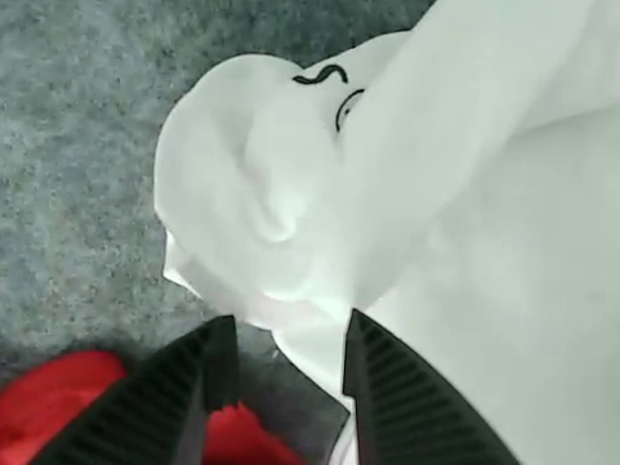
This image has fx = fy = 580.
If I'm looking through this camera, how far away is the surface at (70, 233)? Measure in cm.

I'd estimate 14.5 centimeters.

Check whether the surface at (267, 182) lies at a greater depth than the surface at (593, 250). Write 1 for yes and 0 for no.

0

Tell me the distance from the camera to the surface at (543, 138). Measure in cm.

13.9 centimeters.

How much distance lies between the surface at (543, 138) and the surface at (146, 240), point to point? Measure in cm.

My estimate is 9.8 centimeters.

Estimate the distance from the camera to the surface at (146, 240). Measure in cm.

About 14.8 centimeters.

